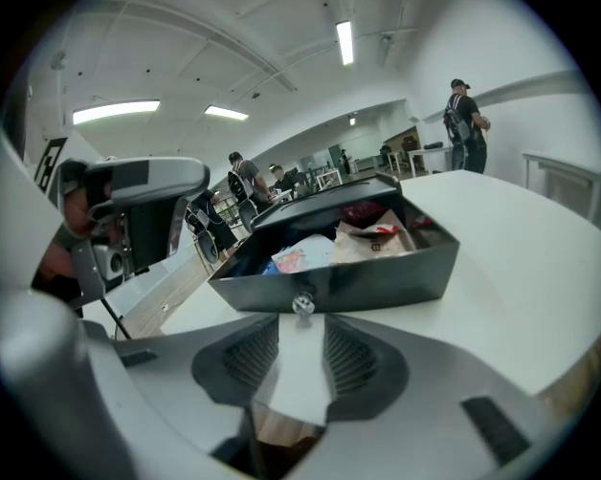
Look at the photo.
Q1. Seen from the camera, which is farther off, the point at (x=332, y=237) or the point at (x=181, y=241)?
A1. The point at (x=181, y=241)

Q2. I'm checking: the point at (x=381, y=135) further than 2.2 m from the camera? True or false?
A2. True

Q3. Calculate the distance from the point at (x=186, y=230) to the point at (x=197, y=141).
A3. 3.10 m

Q4. Compute the norm of the vector from the point at (x=199, y=295) to the point at (x=244, y=250).
A4. 0.16 m

Q5. Work out how far the point at (x=199, y=295) is from the camera's viewpoint.
A5. 0.25 m

